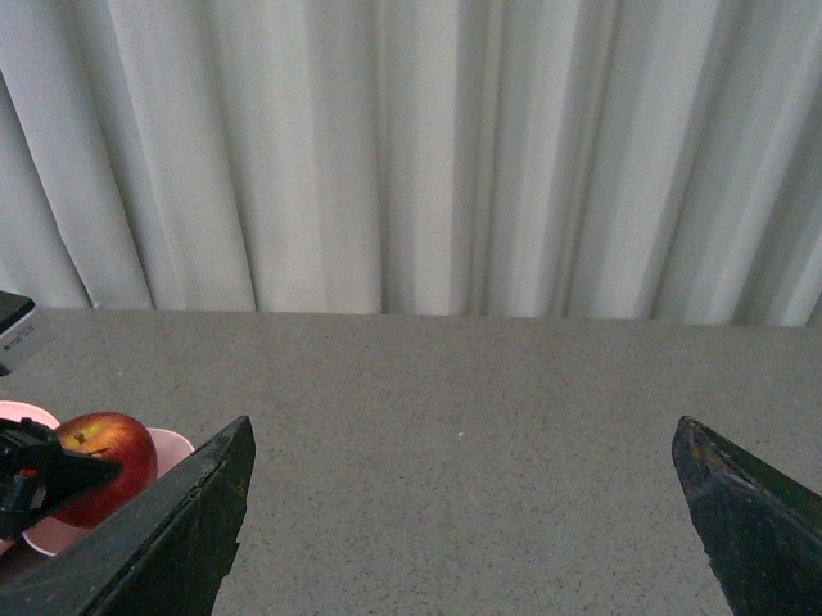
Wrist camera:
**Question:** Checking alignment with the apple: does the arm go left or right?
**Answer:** Left.

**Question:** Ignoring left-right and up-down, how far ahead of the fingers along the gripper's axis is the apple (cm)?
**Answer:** 20 cm.

